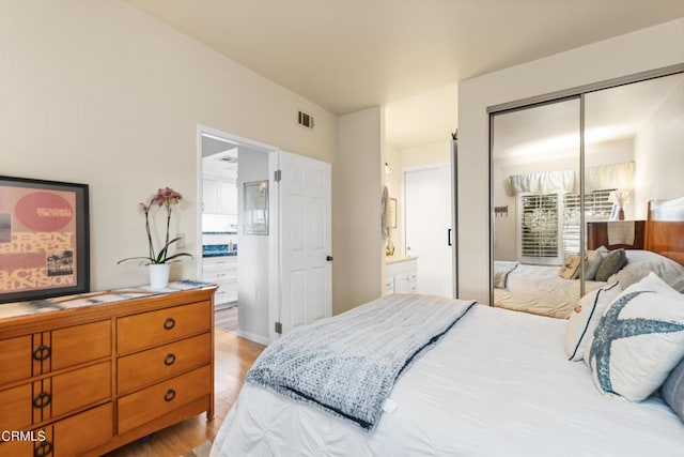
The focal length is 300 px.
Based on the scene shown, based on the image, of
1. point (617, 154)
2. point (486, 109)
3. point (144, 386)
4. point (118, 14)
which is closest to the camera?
point (144, 386)

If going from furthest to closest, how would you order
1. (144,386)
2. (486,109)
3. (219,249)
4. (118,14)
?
(219,249) → (486,109) → (118,14) → (144,386)

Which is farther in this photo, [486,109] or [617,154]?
[486,109]

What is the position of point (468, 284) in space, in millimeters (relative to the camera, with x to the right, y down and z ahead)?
(1278, 561, 3074)

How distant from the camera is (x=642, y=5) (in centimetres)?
208

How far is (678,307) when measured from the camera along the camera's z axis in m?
1.03

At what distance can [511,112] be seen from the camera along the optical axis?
2904 millimetres

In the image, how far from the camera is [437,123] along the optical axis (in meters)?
4.33

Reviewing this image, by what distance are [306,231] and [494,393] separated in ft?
8.51

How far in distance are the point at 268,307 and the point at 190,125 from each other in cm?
195

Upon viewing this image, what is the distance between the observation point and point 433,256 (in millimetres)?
5141

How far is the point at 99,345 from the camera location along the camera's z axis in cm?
153

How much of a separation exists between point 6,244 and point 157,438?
1.37 meters

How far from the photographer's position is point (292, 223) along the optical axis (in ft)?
10.8

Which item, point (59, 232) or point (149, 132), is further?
point (149, 132)

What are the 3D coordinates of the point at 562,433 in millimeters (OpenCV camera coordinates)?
(638, 593, 881)

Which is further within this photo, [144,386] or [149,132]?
[149,132]

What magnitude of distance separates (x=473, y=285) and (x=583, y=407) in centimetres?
212

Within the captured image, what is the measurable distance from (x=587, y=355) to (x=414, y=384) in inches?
30.2

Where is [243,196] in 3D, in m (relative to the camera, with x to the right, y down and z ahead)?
(-1.19, -0.39, 3.67)

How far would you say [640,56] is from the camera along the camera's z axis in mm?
2340

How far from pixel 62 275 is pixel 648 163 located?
3.98 meters

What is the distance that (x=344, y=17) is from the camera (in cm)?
219
